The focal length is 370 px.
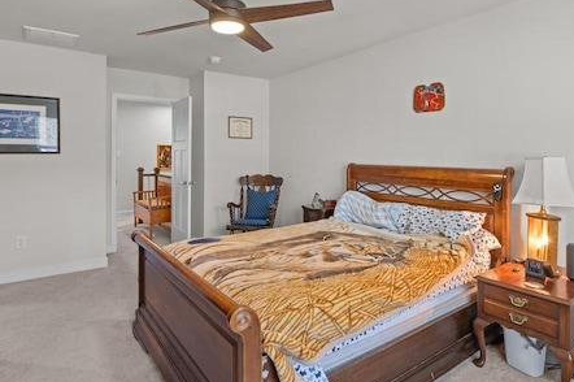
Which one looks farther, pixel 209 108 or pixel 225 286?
pixel 209 108

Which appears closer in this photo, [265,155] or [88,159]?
[88,159]

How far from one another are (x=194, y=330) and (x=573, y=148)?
8.85 ft

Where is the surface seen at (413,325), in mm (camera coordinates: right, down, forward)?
(723, 757, 2114)

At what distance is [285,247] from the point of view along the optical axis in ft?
8.97

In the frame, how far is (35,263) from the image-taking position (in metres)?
4.20

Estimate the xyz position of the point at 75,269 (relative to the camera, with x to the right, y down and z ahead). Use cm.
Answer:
(-242, 89, 442)

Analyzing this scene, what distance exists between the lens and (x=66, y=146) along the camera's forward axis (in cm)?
426

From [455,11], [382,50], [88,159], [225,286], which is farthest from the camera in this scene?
[88,159]

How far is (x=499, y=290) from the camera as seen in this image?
7.31ft

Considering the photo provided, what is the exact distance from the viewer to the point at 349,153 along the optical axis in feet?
13.8

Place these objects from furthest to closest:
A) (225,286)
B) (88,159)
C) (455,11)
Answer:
(88,159) > (455,11) > (225,286)

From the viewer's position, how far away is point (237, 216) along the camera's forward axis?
5269mm

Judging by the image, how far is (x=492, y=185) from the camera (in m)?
2.82

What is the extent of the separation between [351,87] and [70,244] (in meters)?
3.70

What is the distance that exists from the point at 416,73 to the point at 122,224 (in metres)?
6.26

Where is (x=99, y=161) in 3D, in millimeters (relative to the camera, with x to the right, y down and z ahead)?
(-2219, -360, 4448)

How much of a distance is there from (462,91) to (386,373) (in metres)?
2.33

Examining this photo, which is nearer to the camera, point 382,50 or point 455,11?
point 455,11

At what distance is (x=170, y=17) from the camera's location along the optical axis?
10.00 feet

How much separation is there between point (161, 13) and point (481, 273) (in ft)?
10.3

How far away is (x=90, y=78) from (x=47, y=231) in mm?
1795

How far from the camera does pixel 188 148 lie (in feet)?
15.8
